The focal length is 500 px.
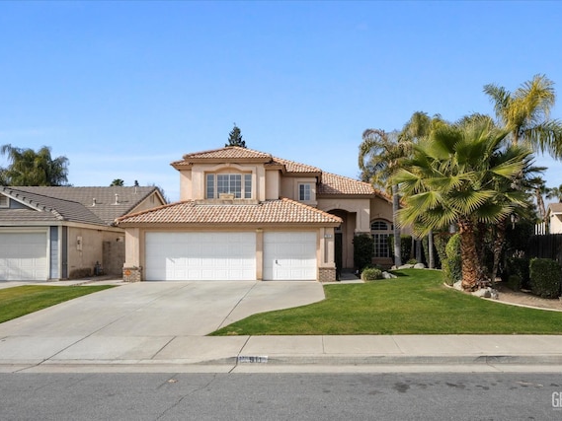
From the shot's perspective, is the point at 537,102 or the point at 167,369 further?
the point at 537,102

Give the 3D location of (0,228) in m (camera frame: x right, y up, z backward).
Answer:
(-12.66, -0.80, -22.32)

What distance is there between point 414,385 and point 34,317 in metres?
10.4

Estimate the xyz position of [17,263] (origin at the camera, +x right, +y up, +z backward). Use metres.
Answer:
(-11.90, -2.41, -22.32)

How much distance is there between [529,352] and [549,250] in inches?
350

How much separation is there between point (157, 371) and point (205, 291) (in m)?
9.17

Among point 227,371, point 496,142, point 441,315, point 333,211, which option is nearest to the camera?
point 227,371

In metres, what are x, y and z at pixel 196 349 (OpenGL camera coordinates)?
(-1.67, -2.73, -9.76)

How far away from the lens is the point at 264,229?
21.3 meters

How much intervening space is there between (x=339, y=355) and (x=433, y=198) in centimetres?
695

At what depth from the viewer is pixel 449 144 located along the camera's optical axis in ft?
48.2

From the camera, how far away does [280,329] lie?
11.0m

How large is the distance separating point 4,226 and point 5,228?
0.11m

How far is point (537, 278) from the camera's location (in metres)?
14.6

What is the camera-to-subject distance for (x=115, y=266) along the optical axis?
2720 centimetres

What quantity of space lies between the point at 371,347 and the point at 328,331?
59.8 inches

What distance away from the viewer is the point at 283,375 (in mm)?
8087

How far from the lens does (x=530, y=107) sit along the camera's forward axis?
15807mm

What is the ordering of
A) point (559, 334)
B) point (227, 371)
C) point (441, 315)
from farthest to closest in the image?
point (441, 315), point (559, 334), point (227, 371)

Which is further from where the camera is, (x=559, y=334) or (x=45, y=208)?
(x=45, y=208)

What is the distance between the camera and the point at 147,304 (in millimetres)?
15128

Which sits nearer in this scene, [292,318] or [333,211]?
[292,318]

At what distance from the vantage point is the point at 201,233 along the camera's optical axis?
21255mm
